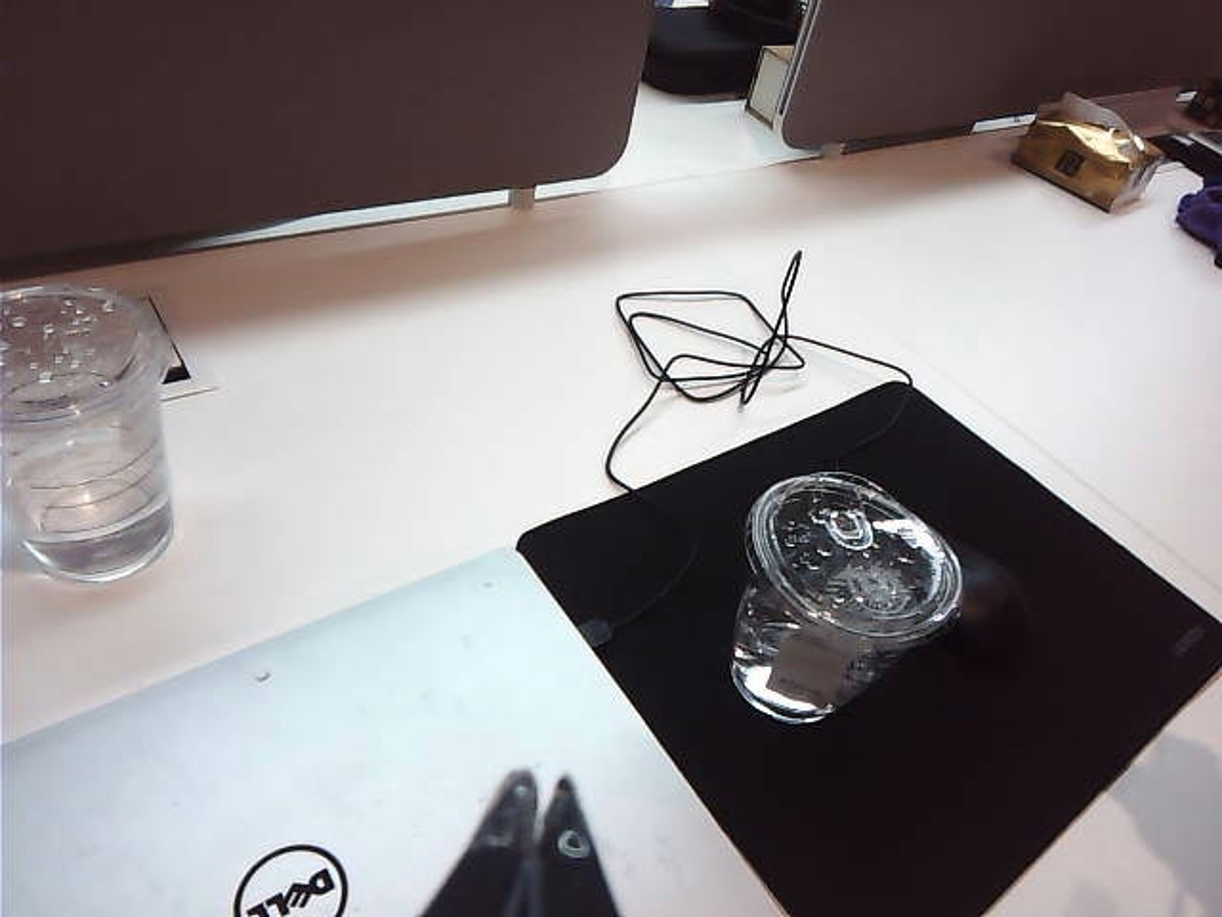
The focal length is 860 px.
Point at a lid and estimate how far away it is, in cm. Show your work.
Pixel: (854, 562)
Edges: (765, 493), (939, 628)
Size in the image = sqrt((939 - 765)**2 + (628 - 493)**2) = 220 px
Real size ~ 9.4 cm
Distance from the camera = focal length * real size / size in the image = 860 * 9.4 / 220 = 36.7 cm
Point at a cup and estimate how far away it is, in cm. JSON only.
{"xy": [83, 348], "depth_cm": 37.7}
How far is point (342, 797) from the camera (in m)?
0.362
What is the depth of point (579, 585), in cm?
47.9
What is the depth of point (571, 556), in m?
0.493
